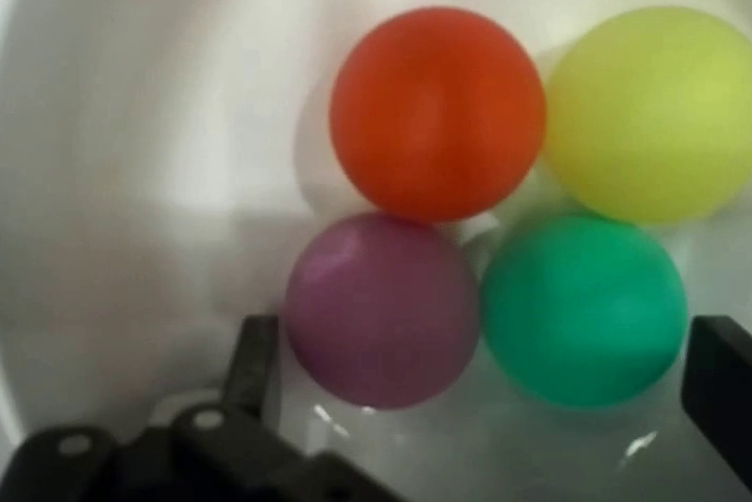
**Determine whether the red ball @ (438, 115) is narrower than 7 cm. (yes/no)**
yes

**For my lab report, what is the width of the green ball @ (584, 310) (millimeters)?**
40 mm

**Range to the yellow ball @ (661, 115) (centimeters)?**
13.6 cm

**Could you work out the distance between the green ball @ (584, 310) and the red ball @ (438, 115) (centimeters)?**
4.9 cm

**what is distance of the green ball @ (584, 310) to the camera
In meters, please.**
0.149 m

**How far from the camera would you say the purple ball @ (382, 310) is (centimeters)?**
14.9 cm

